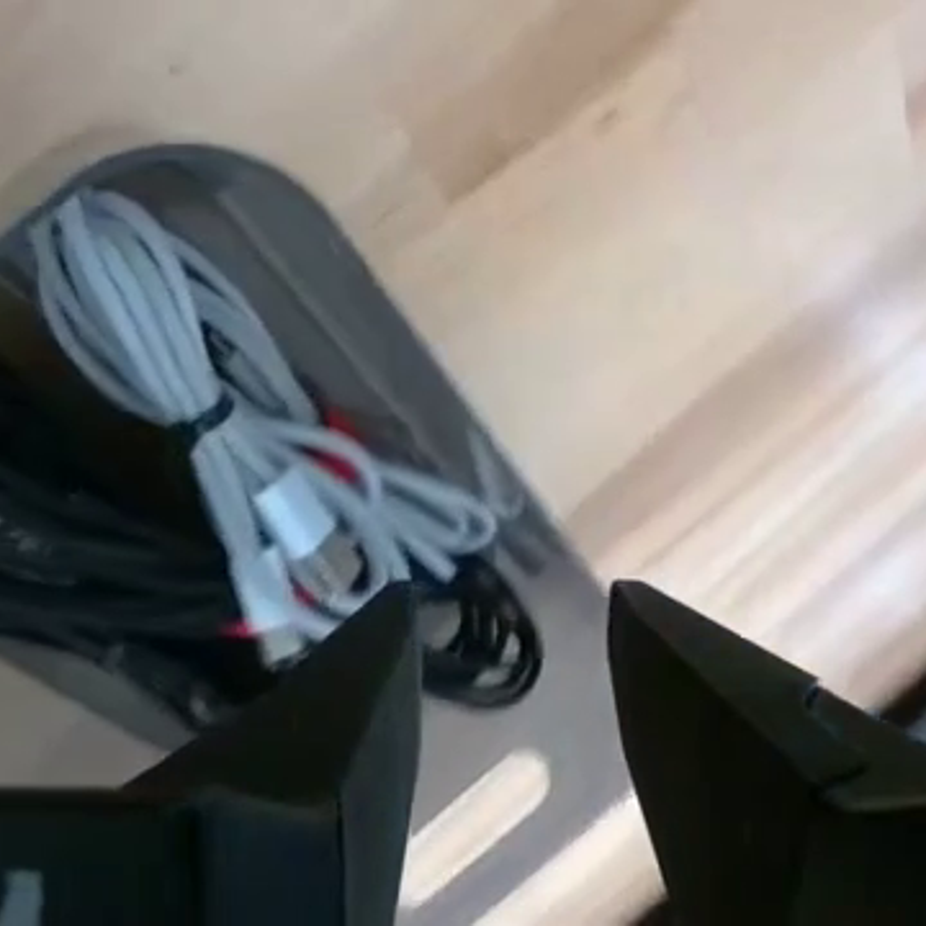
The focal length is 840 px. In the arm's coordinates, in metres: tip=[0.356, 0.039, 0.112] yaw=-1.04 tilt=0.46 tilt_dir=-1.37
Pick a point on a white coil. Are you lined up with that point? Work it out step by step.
White coil: pixel (219, 423)
Going straight down, the gripper lands at: (285, 322)
Gap right in the picture ≈ -0.024 m
Gap up in the picture ≈ -0.009 m
Picture right, in the arm's axes = (cos(yaw), sin(yaw)) = (cos(-1.04), sin(-1.04)) = (0.506, -0.862)
Picture up, in the arm's axes = (-sin(yaw), cos(yaw)) = (0.862, 0.506)
Move = gap right × picture right + gap up × picture up = -0.024 × (0.506, -0.862) + (-0.009) × (0.862, 0.506) = (-0.020, 0.016) m
Target = tip + move = (0.356, 0.039) + (-0.020, 0.016) = (0.336, 0.055) m
Length of the move = √((-0.020)² + 0.016²) = 0.026 m
Lined up (within 0.02 m)? 0.026 ≥ 0.02, so no
